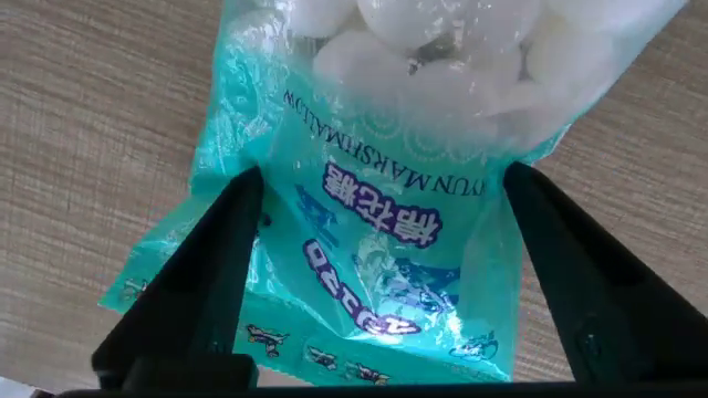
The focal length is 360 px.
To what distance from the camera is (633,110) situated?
0.129 metres

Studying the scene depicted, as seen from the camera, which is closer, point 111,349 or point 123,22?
point 111,349

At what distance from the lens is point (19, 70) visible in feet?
0.445

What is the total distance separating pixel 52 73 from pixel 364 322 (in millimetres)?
149

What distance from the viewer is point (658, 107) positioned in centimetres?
12.9

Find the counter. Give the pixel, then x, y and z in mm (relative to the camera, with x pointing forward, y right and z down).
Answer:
(89, 133), at (142, -104, -26)

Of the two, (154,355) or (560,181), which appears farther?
(560,181)

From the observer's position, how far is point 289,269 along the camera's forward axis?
4.86 inches

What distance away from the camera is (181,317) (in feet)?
0.235

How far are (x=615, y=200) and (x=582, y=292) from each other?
7.3cm

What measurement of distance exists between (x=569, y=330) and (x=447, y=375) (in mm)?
53

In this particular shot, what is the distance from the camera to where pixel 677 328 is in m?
0.068

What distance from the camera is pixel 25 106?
14.0cm

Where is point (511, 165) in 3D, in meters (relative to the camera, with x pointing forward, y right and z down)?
(0.115, 0.051, -0.011)

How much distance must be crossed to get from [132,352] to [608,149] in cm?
15.8

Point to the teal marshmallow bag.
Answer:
(376, 210)

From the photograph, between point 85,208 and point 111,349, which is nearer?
point 111,349

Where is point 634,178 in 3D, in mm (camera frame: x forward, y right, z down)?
(134, 106, -7)

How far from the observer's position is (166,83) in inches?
5.31
